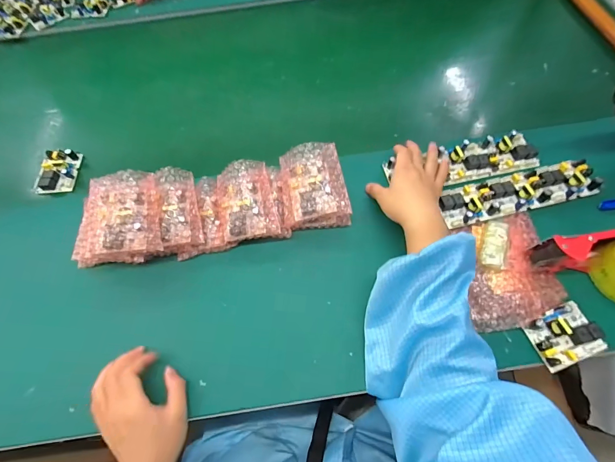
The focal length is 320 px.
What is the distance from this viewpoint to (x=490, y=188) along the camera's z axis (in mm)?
483

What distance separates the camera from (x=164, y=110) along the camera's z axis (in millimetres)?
626

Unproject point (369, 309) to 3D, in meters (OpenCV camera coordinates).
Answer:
(0.078, 0.099, 0.401)

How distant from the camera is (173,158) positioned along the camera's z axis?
0.596 metres

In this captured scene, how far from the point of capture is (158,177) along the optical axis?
0.454m

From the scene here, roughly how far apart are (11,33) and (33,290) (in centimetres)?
62.2

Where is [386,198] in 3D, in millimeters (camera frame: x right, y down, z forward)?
(107, -45, 436)

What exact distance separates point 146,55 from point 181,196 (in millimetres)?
457

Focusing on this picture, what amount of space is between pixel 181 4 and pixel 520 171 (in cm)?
86.3

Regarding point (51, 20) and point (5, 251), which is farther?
point (51, 20)

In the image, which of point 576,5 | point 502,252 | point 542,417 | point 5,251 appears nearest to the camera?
point 542,417

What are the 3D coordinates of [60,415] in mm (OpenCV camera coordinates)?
(-499, 372, 646)

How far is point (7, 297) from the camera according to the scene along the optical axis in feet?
1.866

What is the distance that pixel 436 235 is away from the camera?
1.271 feet

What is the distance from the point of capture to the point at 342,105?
620 mm

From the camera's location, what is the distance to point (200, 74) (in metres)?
0.695

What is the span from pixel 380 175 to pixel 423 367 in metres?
0.292

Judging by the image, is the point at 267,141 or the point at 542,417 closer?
the point at 542,417

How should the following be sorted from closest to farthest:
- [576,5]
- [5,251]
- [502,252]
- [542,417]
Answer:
1. [542,417]
2. [502,252]
3. [5,251]
4. [576,5]

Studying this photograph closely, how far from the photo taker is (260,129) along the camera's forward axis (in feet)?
2.053

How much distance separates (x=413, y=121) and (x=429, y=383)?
1.446 feet

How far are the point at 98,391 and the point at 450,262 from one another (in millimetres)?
433

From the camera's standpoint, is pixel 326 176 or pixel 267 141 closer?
pixel 326 176
